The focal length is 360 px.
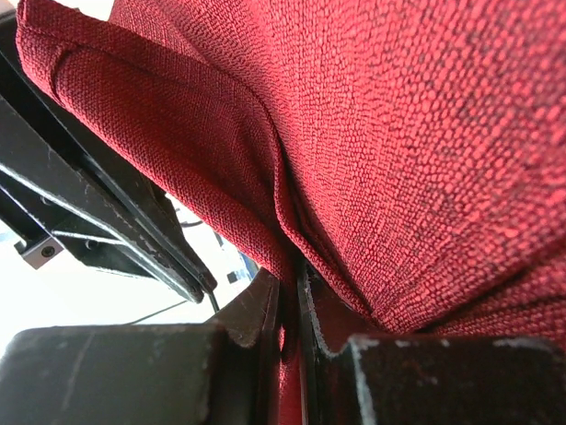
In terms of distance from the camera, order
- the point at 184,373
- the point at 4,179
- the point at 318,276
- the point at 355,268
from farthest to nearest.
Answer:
the point at 4,179, the point at 318,276, the point at 355,268, the point at 184,373

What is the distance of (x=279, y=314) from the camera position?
0.317 feet

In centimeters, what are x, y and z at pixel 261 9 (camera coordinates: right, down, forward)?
(-0.5, -4.8, 8.7)

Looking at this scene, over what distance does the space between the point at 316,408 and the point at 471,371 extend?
40mm

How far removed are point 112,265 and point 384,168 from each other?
148mm

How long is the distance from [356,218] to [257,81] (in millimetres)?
53

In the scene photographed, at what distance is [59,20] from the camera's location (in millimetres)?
102

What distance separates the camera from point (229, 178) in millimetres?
126

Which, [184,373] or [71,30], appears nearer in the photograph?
[184,373]

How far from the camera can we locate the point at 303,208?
0.116 m

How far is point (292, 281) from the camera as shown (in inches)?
4.65

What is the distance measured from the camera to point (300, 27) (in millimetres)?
74

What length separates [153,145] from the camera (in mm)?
108

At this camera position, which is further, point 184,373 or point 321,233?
point 321,233

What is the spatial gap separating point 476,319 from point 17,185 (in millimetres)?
177

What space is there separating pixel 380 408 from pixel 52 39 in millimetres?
119

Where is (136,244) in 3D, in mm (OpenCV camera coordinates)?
(-55, 12, 138)

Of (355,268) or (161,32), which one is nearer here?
(355,268)

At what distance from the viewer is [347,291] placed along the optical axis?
0.323ft

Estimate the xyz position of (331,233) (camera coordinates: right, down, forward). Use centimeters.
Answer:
(1.3, 0.6, 9.9)

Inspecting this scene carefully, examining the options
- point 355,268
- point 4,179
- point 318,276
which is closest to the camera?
point 355,268

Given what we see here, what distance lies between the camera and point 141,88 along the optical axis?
10.9 centimetres

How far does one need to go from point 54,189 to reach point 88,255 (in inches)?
2.20
